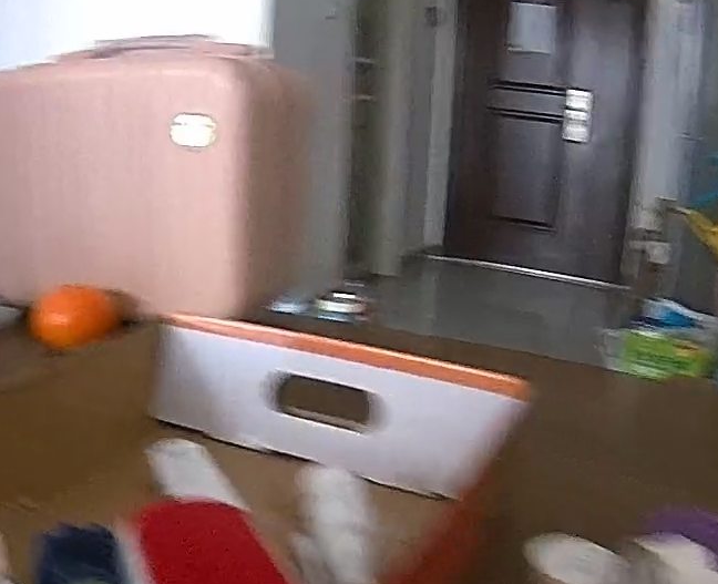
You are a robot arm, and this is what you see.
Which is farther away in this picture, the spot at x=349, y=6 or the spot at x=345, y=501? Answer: the spot at x=349, y=6
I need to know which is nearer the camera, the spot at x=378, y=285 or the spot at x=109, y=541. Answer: the spot at x=109, y=541
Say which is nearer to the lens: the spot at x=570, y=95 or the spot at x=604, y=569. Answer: the spot at x=604, y=569
